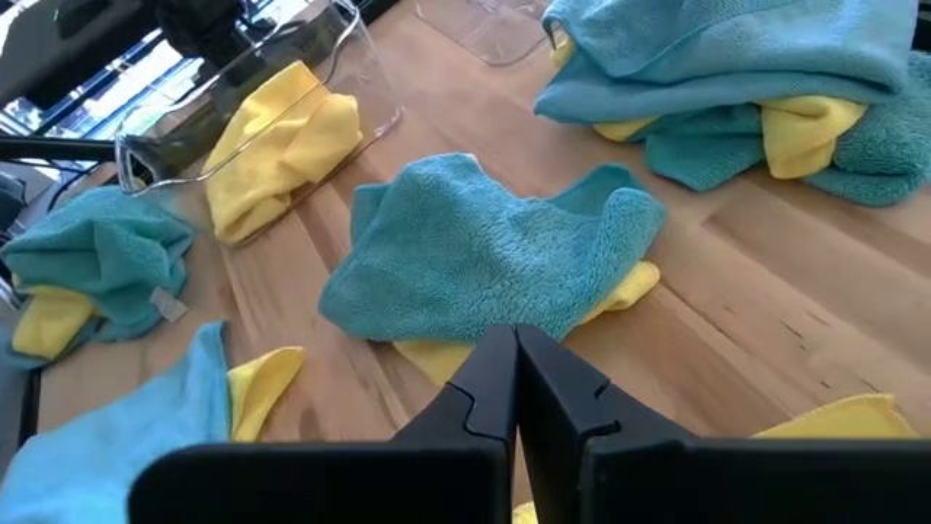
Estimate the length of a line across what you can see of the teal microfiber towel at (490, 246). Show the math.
Actual size ≈ 20.1 cm
Endpoints: (354, 246), (648, 246)
Apparent size = 648 - 354 = 294 px
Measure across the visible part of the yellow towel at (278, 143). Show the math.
Actual size ≈ 17.2 cm
Endpoints: (210, 204), (334, 94)
Apparent size = sqrt((334 - 210)^2 + (204 - 94)^2) = 166 px
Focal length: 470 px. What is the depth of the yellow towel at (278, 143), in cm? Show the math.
Distance = focal length * actual size / apparent size = 470 * 17.2 / 166 = 48.7 cm
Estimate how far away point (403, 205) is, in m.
0.331
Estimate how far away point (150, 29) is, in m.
0.921
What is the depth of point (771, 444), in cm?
3.5
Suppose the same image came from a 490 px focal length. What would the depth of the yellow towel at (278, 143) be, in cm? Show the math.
Distance = focal length * actual size / apparent size = 490 * 17.2 / 166 = 50.8 cm
